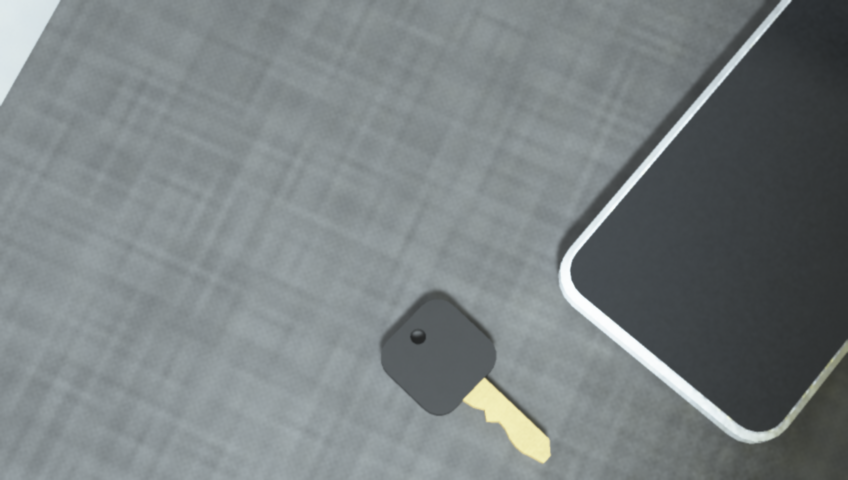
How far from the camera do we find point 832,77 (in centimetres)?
37.4

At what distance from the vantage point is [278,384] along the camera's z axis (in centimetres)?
36.0

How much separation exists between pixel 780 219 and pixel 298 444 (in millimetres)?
133

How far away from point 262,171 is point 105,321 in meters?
0.055

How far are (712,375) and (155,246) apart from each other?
143mm

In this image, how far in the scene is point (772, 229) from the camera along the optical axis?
1.193 feet

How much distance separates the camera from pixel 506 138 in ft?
1.236

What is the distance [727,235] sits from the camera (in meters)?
0.363

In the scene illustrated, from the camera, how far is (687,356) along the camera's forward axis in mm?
355

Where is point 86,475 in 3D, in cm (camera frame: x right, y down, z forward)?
(-8.3, 5.8, 35.4)

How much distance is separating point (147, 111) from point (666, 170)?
135 millimetres

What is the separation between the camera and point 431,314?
36.1cm

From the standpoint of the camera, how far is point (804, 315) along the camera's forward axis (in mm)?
358

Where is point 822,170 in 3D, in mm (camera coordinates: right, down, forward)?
(101, -18, 368)

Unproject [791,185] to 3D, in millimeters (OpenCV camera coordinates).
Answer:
(93, -14, 366)

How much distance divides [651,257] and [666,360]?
0.026m

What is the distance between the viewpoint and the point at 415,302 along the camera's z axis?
0.366m

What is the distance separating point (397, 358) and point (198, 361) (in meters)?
0.050
